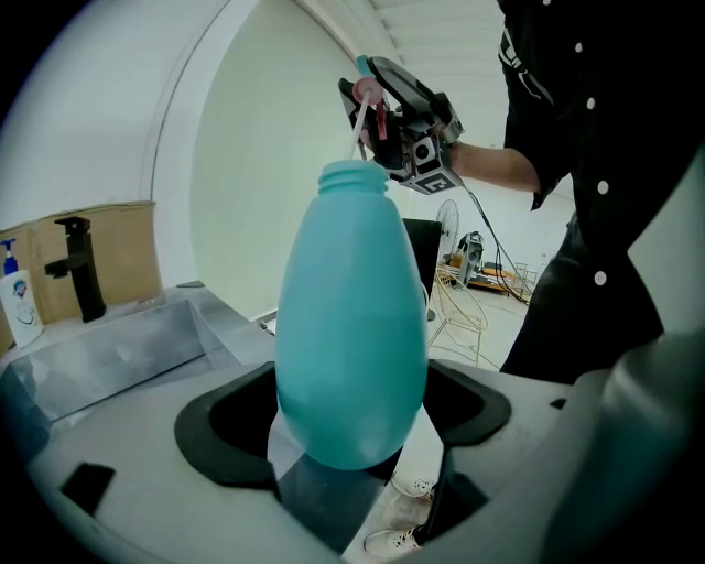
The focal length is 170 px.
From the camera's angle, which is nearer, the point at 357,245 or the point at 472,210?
the point at 357,245

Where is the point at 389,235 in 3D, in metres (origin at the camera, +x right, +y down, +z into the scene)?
(0.017, -0.020, 0.074)

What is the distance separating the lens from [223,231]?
1.800 ft

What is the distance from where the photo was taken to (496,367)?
1.137 meters

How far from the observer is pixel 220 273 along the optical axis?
0.578 metres

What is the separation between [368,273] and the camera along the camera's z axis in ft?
0.223

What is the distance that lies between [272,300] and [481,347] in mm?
1965

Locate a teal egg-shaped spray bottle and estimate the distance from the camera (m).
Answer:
(354, 329), 0.065 m

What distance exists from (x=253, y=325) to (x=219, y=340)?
0.050 meters

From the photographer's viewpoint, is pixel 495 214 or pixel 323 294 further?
pixel 495 214

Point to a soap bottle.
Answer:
(20, 292)

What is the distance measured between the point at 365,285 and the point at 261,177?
83.6 cm

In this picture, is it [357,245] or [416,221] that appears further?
[416,221]

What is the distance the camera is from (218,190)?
488 mm

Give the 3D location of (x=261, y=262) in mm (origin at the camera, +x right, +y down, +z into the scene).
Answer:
(-442, -81, 738)

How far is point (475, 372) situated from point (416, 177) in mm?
224

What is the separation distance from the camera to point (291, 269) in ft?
0.258

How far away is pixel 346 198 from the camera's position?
73 millimetres

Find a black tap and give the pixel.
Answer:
(78, 264)

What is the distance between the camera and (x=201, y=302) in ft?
0.797
